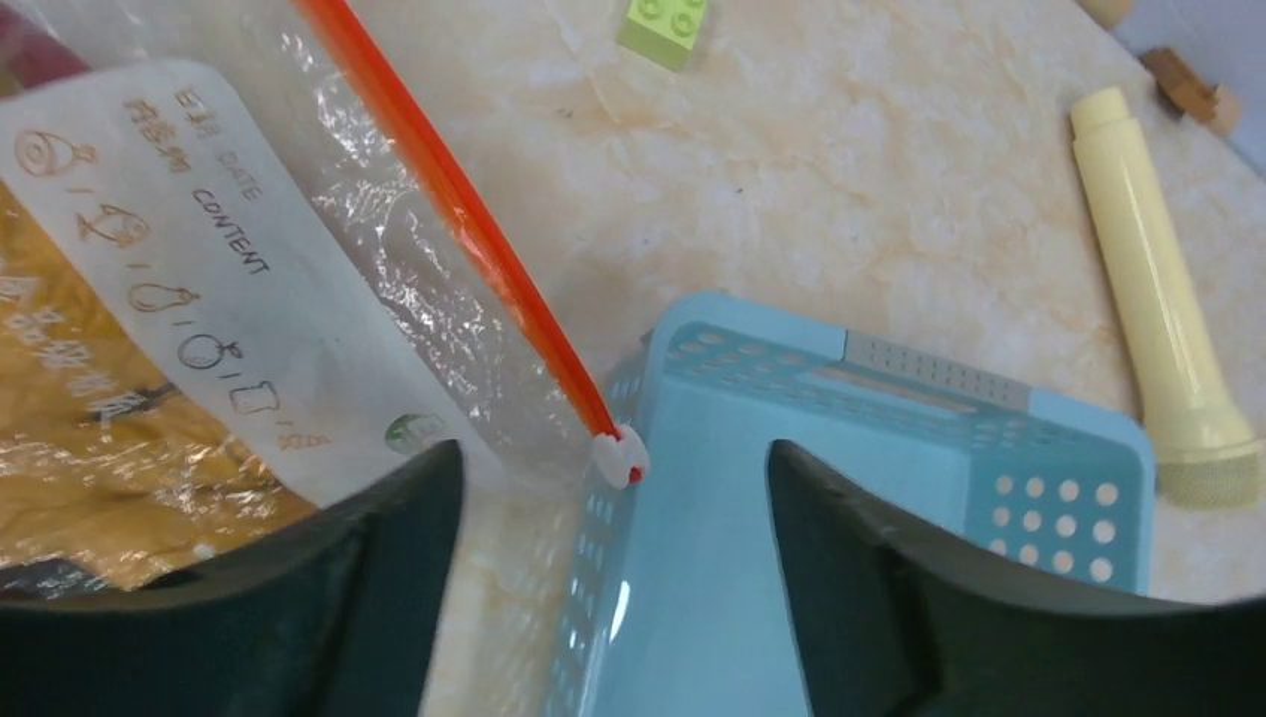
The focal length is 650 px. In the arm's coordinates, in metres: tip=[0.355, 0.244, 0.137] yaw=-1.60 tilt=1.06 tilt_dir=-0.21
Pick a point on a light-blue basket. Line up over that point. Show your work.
Light-blue basket: pixel (1021, 466)
Going straight down, the gripper lands at: (584, 455)
Error right in the picture ≈ 0.218 m
Error up in the picture ≈ -0.003 m
Picture right, in the arm's axes = (cos(yaw), sin(yaw)) = (cos(-1.60), sin(-1.60)) = (-0.029, -1.000)
Picture up, in the arm's axes = (-sin(yaw), cos(yaw)) = (1.000, -0.029)
Move = error right × picture right + error up × picture up = 0.218 × (-0.029, -1.000) + (-0.003) × (1.000, -0.029) = (-0.009, -0.218) m
Goal = tip + move = (0.355, 0.244) + (-0.009, -0.218) = (0.346, 0.026) m
Distance to move = √((-0.009)² + (-0.218)²) = 0.218 m
Lined up already (within 0.02 m)? 0.218 ≥ 0.02, so no
